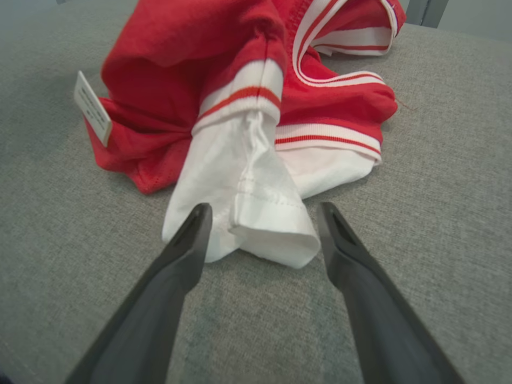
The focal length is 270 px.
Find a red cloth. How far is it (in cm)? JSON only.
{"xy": [196, 42], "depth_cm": 8.9}
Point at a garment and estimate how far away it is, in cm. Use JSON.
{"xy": [214, 74], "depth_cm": 10.4}
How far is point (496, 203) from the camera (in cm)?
12.3
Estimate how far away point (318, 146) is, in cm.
13.1
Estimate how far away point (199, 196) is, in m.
0.107
